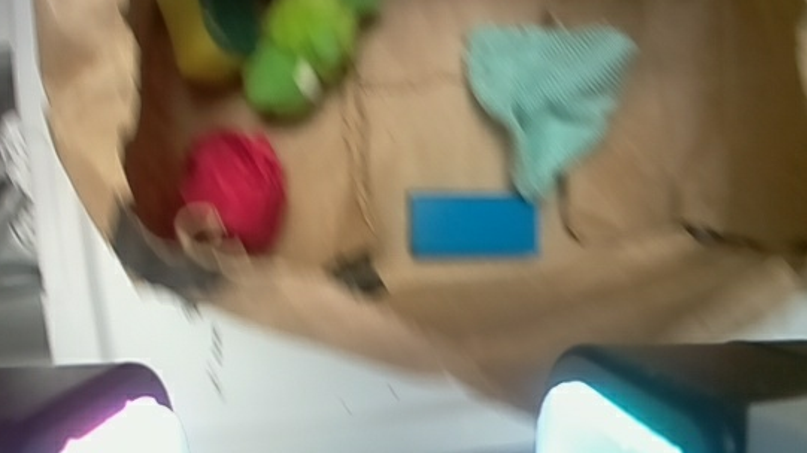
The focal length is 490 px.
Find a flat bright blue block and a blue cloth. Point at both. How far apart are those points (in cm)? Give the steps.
Flat bright blue block: pixel (475, 224), depth ≈ 23.7 cm
Blue cloth: pixel (548, 90), depth ≈ 22.5 cm
Offset in the image plane ≈ 7.0 cm
Depth offset = 23.7 - 22.5 = 1.2 cm
Total distance = √(offset in the image plane² + depth offset²) = √(7.0² + 1.2²) = 7.1 cm
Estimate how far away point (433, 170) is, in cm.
24.5
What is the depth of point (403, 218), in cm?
24.4
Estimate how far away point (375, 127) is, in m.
0.249
